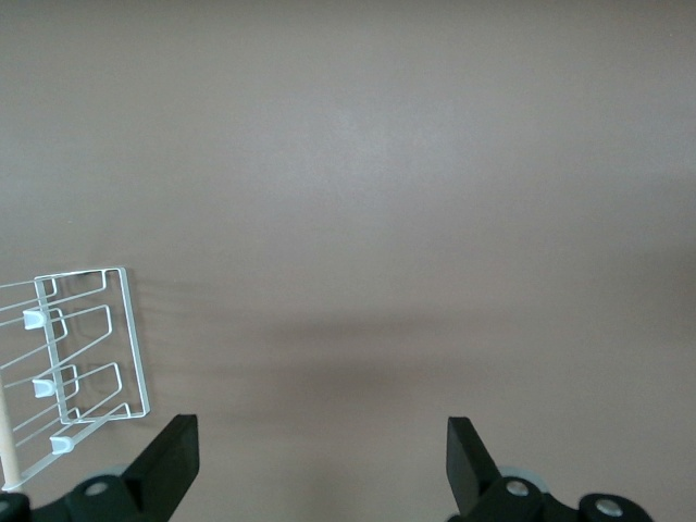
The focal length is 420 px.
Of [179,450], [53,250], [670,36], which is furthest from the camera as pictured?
[53,250]

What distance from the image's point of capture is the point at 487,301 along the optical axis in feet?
1.961

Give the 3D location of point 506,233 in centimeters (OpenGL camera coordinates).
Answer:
(21.6, 4.5, -58.6)

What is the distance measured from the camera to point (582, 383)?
60.5 centimetres

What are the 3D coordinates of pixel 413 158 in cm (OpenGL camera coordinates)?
(8.6, 14.8, -57.9)

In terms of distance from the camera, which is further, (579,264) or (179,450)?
(579,264)

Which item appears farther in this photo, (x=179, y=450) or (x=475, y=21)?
(x=475, y=21)

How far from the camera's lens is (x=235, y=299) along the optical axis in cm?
61.3

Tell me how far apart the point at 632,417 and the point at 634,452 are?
5.6cm

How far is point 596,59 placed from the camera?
0.554m

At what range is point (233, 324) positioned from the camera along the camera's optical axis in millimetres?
618

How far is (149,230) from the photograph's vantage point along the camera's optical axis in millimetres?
607

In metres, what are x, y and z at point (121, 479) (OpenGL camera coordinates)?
(-0.062, -0.057, -0.112)

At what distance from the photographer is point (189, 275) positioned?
2.008 ft

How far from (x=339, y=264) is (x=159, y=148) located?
0.304 meters

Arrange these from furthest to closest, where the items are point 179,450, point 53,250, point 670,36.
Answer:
point 53,250, point 670,36, point 179,450

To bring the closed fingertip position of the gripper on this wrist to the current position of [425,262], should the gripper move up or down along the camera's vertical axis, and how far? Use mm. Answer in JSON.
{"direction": "up", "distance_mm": 66}

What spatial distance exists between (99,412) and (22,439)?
5.15 inches

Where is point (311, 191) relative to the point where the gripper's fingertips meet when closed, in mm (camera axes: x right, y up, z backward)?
(-45, 165, -426)

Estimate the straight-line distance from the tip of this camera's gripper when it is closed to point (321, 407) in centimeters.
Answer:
48.7

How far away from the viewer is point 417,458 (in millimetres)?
629

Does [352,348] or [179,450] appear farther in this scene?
[352,348]

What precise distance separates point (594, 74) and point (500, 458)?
55.5 cm

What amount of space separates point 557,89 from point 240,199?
1.498ft

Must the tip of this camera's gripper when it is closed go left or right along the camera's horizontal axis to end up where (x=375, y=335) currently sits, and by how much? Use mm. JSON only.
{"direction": "right", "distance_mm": 45}

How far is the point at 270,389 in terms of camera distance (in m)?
0.627

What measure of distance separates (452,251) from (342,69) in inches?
11.53
